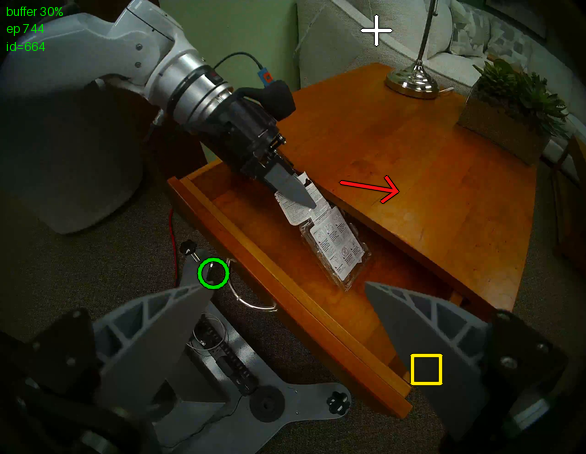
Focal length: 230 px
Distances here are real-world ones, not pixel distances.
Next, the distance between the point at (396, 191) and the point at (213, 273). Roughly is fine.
about 79 centimetres

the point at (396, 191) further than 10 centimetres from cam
yep

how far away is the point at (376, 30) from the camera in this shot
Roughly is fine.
about 66 centimetres

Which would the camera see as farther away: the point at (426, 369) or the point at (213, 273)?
the point at (213, 273)

